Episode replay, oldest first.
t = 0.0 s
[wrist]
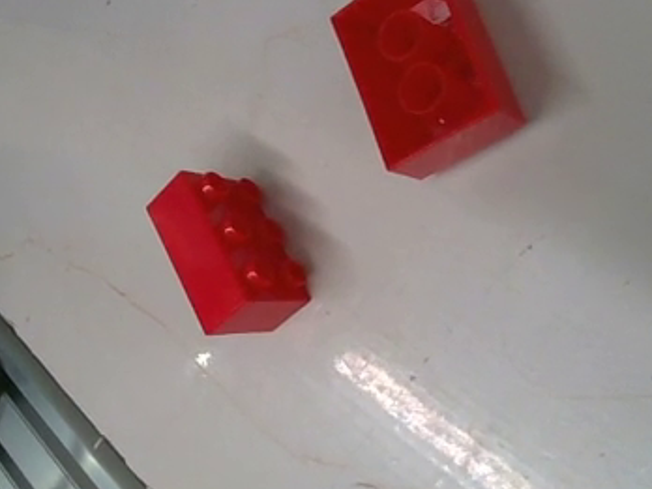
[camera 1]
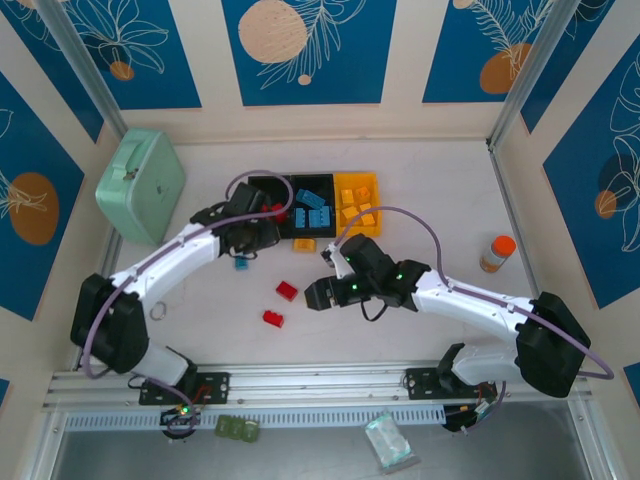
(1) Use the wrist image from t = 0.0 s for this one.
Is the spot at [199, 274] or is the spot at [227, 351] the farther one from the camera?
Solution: spot at [227, 351]
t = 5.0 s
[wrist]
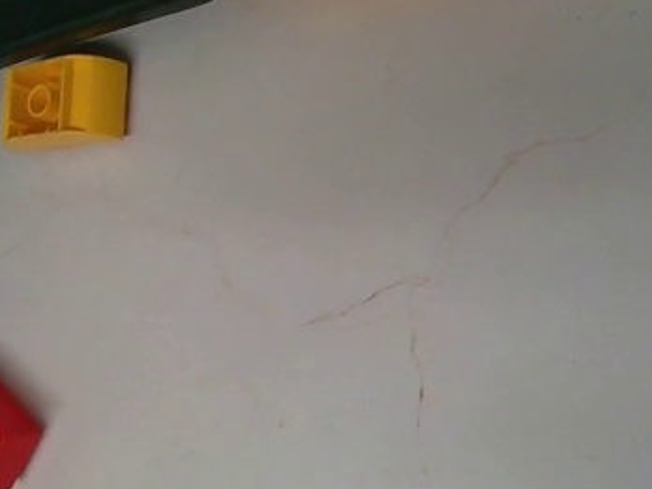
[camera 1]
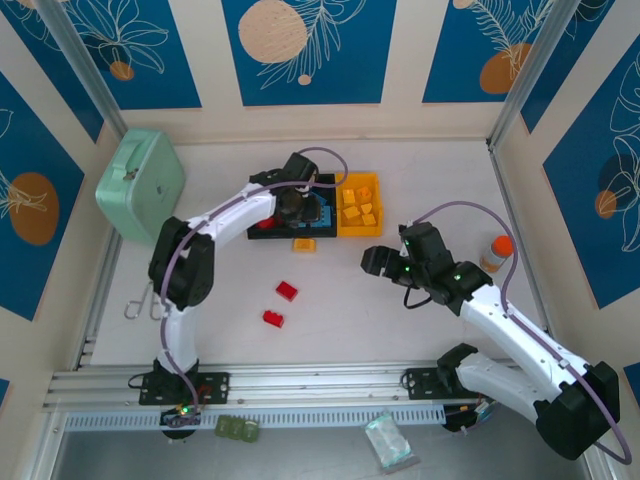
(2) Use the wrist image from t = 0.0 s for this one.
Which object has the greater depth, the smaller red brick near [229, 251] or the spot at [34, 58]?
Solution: spot at [34, 58]
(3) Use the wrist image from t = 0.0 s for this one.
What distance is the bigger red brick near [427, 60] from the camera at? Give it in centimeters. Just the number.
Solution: 18.9
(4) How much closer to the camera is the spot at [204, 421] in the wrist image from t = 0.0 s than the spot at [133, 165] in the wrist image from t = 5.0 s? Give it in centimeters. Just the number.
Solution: 3.8
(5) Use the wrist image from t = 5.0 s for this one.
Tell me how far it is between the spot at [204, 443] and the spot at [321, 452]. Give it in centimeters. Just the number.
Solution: 4.7
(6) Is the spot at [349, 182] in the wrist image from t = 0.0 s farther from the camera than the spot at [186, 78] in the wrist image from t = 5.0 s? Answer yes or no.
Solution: No
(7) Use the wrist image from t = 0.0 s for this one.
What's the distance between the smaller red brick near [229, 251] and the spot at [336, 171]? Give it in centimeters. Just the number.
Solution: 4.2
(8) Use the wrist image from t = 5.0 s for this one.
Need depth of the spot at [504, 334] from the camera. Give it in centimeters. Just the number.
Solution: 22.1
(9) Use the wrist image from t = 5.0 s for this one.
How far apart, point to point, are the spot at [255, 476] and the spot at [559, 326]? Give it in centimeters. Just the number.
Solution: 11.3
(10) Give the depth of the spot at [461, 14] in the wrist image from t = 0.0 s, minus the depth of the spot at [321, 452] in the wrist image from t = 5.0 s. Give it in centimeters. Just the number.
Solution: -5.5
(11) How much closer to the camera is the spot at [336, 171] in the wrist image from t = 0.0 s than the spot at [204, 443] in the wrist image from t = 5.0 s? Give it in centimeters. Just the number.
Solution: 3.5
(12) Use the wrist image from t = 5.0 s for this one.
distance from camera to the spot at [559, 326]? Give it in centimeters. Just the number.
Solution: 21.4
